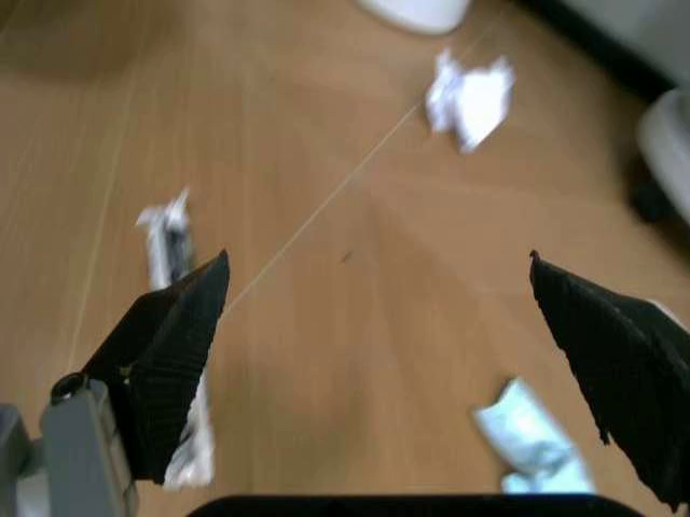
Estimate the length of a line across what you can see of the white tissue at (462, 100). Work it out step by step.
Actual size: about 13.6 cm
Opposite edges: (427, 94), (508, 109)
Size in pixels = sqrt((508 - 427)^2 + (109 - 94)^2) = 82 px
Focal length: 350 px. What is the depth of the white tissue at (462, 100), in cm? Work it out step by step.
Depth = focal length * actual size / size in pixels = 350 * 13.6 / 82 = 58.0 cm
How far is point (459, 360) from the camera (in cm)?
38.9
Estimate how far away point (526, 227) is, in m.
0.521
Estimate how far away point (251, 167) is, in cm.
42.9
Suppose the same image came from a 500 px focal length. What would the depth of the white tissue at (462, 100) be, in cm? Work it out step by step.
Depth = focal length * actual size / size in pixels = 500 * 13.6 / 82 = 82.9 cm
